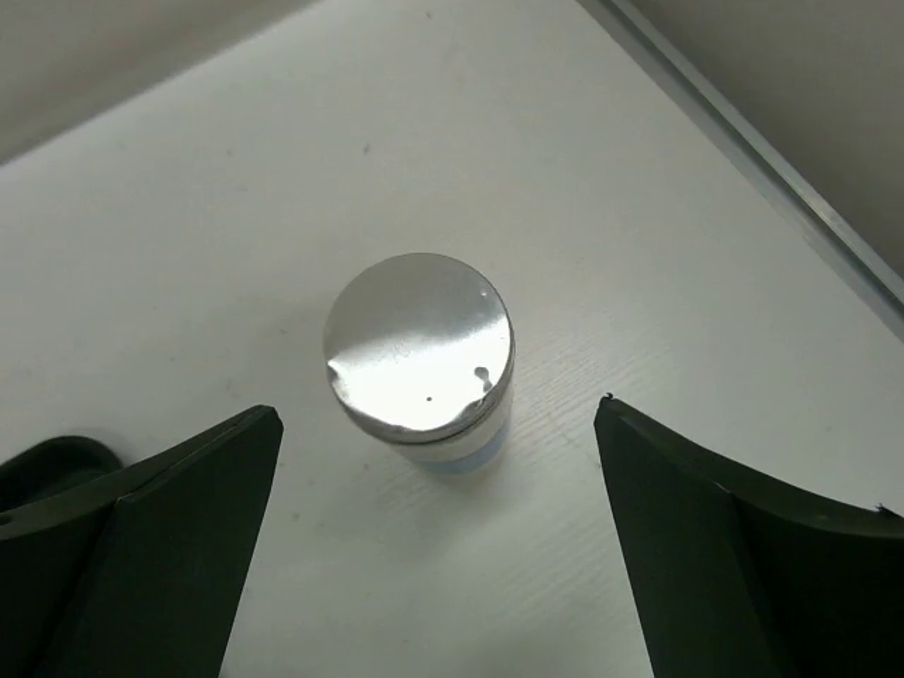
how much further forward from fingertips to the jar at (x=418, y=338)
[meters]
0.024
